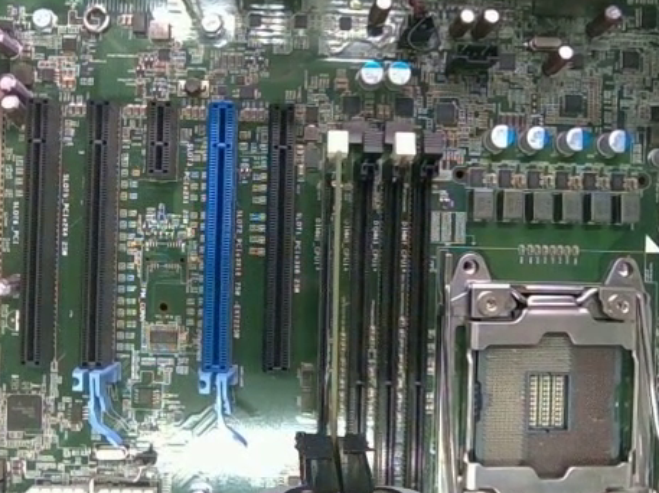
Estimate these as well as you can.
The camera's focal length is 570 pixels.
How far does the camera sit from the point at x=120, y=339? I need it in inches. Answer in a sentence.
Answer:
The estimated depth of the point at x=120, y=339 from the camera is 7.7 in.
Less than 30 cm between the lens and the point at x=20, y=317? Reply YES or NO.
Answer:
YES
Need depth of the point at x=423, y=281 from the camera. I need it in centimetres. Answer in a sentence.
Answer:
The point at x=423, y=281 appears at a camera distance of 20.1 cm.
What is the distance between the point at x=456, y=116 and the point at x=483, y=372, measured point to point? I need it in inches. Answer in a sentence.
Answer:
A straight line from the point at x=456, y=116 to the point at x=483, y=372 would be 3.6 in long.
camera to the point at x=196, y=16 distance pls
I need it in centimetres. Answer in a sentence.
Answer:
The depth of the point at x=196, y=16 is 19.9 cm.
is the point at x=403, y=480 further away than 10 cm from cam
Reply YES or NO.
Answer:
YES
